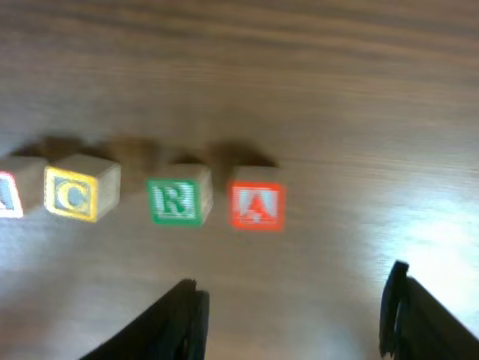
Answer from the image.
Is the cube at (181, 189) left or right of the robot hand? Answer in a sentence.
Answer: From the hand's current position, the cube at (181, 189) is to the left.
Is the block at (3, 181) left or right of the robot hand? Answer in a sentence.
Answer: From the hand's current position, the block at (3, 181) is to the left.
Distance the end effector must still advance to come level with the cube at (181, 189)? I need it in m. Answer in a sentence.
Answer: The forward offset of the cube at (181, 189) from the gripper's fingertips along the gripper's pointing direction is 0.099 m.
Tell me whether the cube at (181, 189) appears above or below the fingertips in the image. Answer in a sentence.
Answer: The cube at (181, 189) appears above the fingertips in the image.
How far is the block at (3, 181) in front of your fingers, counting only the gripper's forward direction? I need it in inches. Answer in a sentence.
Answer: Along the gripper's pointing direction, the block at (3, 181) lies ahead of the fingertips by 4.0 in.
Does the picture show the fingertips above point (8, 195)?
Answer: No.
